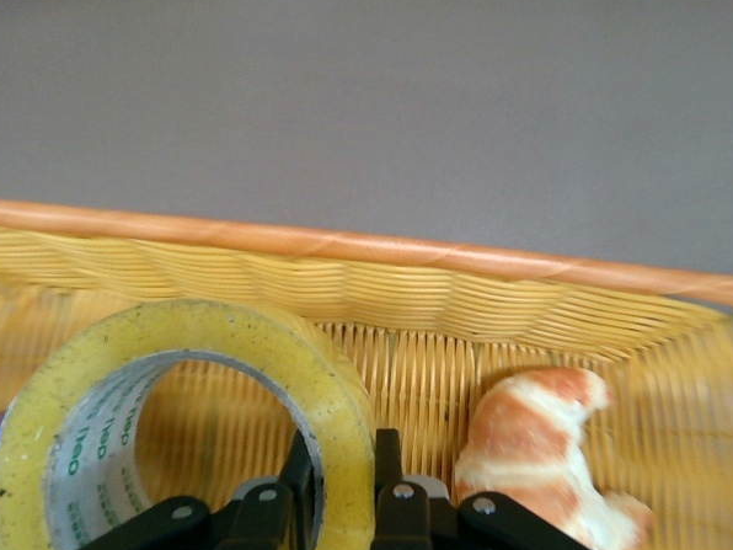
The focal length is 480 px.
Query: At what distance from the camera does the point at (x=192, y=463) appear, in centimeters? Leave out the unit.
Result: 24.5
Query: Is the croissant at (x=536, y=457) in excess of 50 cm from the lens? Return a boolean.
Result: False
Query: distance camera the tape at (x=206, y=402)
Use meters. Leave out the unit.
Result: 0.248
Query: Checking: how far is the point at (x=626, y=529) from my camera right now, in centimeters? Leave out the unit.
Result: 21.4
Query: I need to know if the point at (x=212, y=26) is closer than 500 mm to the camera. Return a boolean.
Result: True
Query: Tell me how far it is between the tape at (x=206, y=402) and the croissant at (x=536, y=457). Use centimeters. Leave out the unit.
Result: 16.5
